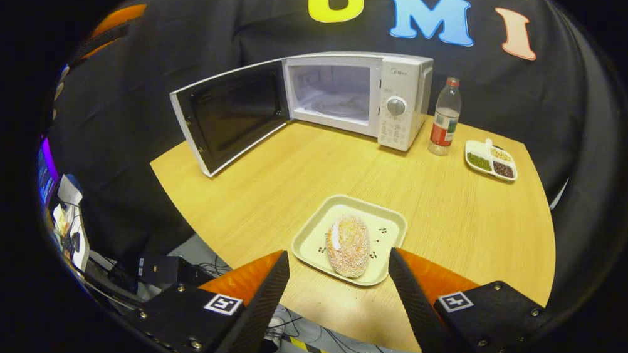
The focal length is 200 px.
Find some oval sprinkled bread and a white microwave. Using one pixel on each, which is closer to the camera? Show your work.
Oval sprinkled bread: at (348, 245), depth ≈ 23.3 cm
White microwave: at (395, 97), depth ≈ 38.3 cm
Comparison: 23.3 < 38.3
Closer to the camera: oval sprinkled bread
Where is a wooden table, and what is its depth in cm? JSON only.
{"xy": [449, 210], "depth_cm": 31.8}
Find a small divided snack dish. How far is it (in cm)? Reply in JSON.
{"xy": [491, 160], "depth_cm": 40.7}
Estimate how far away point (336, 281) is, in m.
0.23
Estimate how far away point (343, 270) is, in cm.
22.0
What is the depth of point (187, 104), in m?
0.29
